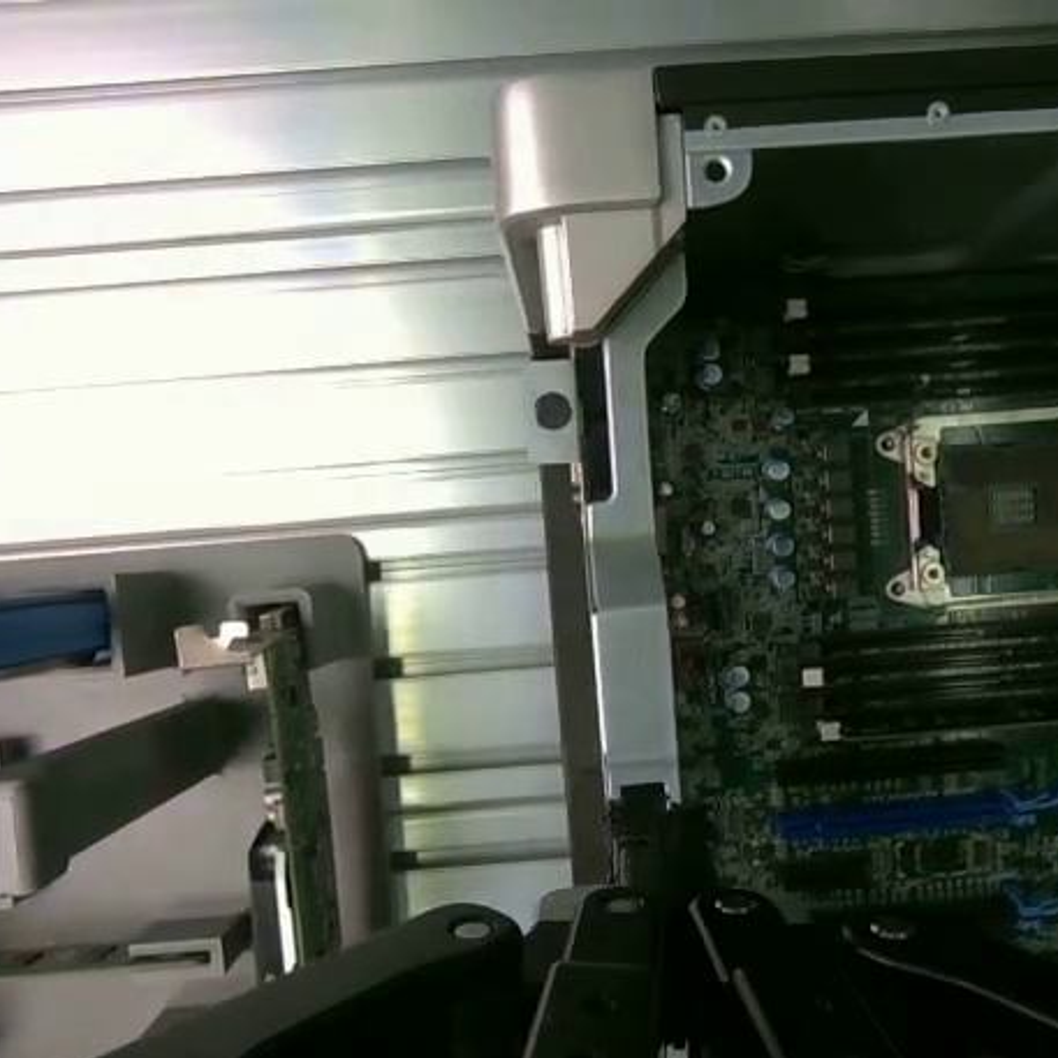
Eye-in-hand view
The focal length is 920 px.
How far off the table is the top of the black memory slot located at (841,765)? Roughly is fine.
0.02 m
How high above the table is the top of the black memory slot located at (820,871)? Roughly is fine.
0.02 m
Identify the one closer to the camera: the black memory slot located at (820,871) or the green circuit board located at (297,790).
the green circuit board
